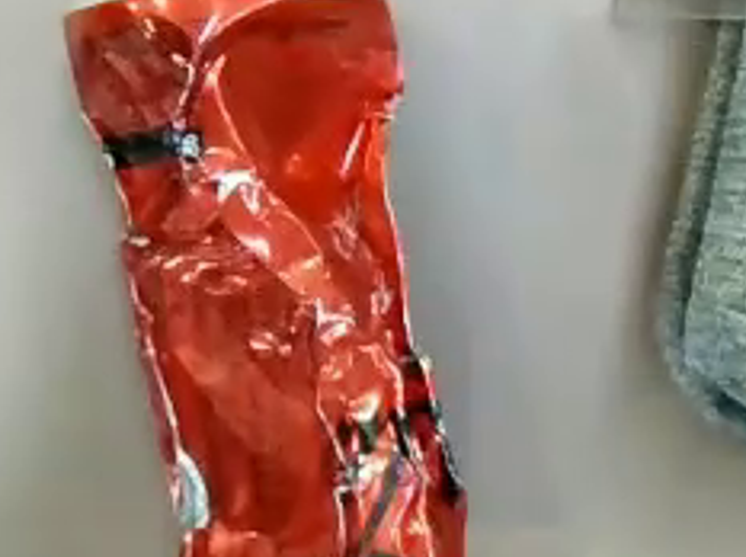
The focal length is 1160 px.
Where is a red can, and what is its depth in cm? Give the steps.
Position in the image: (270, 344)
Endpoints: (143, 358), (408, 312)
Span in the image = √((408 - 143)² + (358 - 312)²) = 269 px
Actual span ≈ 4.3 cm
Distance = focal length × actual span / span in the image = 1160 × 4.3 / 269 = 18.5 cm
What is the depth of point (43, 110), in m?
0.21
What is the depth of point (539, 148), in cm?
21.2
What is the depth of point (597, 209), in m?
0.21
